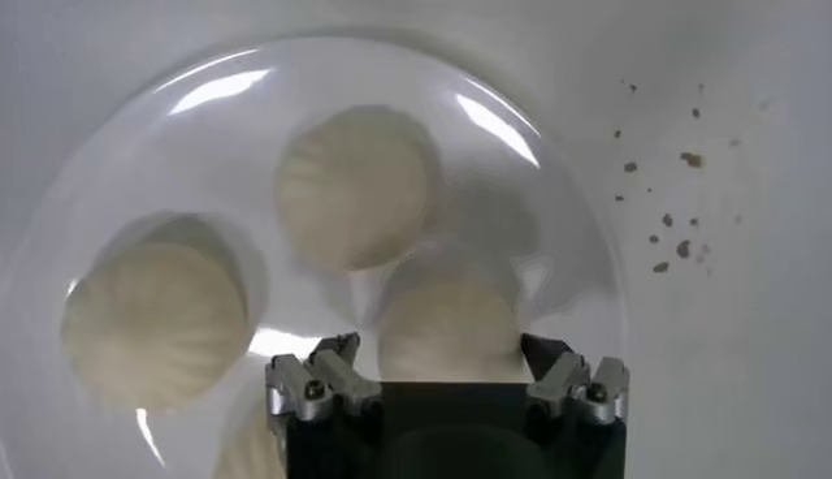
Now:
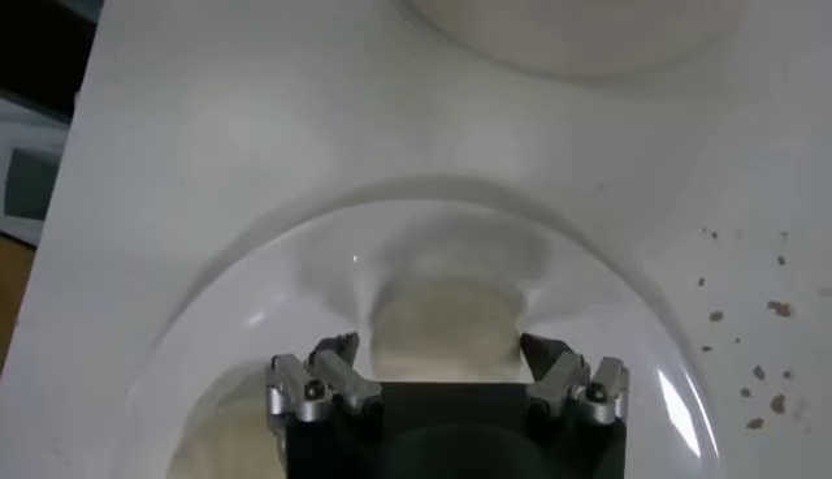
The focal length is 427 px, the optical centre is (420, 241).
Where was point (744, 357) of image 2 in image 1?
[655, 206]
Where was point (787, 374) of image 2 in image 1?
[694, 221]
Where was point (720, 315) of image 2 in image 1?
[634, 166]
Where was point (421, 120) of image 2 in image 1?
out of view
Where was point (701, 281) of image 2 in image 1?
[617, 134]
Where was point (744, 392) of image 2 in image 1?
[652, 239]
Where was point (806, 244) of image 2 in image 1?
[720, 96]
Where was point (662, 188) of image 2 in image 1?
[581, 39]
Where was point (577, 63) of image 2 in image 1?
out of view
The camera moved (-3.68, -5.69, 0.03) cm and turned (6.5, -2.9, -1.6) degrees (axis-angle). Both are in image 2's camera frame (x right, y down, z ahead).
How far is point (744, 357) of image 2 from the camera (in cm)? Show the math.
Same point in image 1: (655, 206)
Lens distortion: small
Corrected for the turn = (655, 206) rotated by (-6.5, 2.9, 1.6) degrees = (684, 261)
Shift in y = 261 − 357 = -96 px
Pixels from centre = 261 − 241 = 20 px
Depth = (focal length × move down − pixels from centre × move ahead) ÷ shift = (427 × (-5.69) − 20 × 0.03) ÷ (-96) = (-2429.63 − 0.6) ÷ (-96) = -2430.23 ÷ (-96) = 25.3 cm
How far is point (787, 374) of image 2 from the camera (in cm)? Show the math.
Same point in image 1: (694, 221)
Lens distortion: small
Corrected for the turn = (694, 221) rotated by (-6.5, 2.9, 1.6) degrees = (726, 278)
Shift in y = 278 − 374 = -96 px
Pixels from centre = 278 − 241 = 37 px
Depth = (focal length × move down − pixels from centre × move ahead) ÷ shift = (427 × (-5.69) − 37 × 0.03) ÷ (-96) = (-2429.63 − 1.11) ÷ (-96) = -2430.74 ÷ (-96) = 25.3 cm
